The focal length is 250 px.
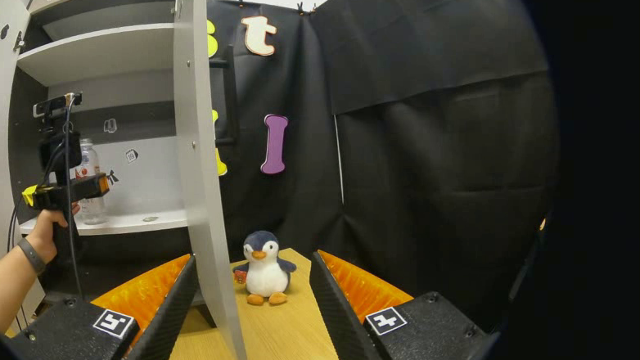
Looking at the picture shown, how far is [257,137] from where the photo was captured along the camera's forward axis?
0.98 metres

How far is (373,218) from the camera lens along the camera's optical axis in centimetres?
113.4

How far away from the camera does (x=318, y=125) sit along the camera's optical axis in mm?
1141

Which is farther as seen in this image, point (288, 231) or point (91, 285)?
point (288, 231)

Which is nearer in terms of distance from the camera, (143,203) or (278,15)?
(143,203)

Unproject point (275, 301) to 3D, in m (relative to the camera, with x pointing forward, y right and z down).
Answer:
(0.539, -0.087, 0.343)

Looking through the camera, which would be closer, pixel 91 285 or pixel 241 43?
pixel 91 285

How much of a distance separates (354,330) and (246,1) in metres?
1.34

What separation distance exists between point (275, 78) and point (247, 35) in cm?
26.5

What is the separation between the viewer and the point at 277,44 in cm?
97.9

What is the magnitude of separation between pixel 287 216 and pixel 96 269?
2.755 ft

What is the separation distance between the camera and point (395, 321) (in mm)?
76

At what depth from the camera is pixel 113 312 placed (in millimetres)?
54

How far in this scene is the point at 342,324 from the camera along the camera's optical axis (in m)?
0.09

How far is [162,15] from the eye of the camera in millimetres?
465

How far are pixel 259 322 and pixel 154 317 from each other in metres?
0.51

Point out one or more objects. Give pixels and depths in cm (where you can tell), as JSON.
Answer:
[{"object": "bottle", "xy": [88, 173]}, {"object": "cabinet", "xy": [107, 55], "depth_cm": 35.9}]

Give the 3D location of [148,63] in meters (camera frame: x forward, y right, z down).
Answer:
(0.502, -0.460, -0.389)
